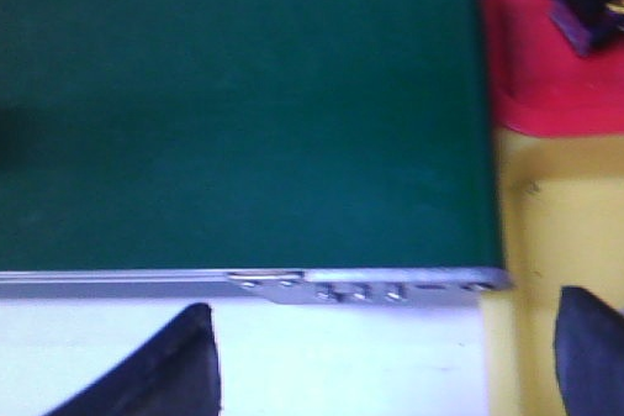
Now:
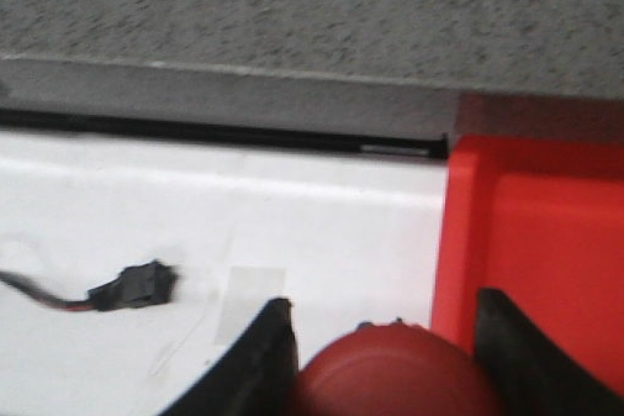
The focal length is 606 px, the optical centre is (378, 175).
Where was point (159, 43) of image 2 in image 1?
out of view
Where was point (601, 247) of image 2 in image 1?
out of view
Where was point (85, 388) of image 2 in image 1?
hidden
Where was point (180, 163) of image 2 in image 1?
out of view
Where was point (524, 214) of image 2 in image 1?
out of view
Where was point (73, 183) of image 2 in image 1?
out of view
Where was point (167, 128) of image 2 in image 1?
out of view
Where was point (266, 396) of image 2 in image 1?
on the gripper
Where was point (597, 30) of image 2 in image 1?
out of view
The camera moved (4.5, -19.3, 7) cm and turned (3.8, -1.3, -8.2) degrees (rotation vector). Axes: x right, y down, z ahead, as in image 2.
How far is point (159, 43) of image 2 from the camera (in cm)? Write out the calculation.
Same point in image 1: out of view, so can't triangulate
Estimated depth ≈ 27.7 cm
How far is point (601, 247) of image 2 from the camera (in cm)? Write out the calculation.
Same point in image 1: out of view, so can't triangulate
Estimated depth ≈ 30.5 cm
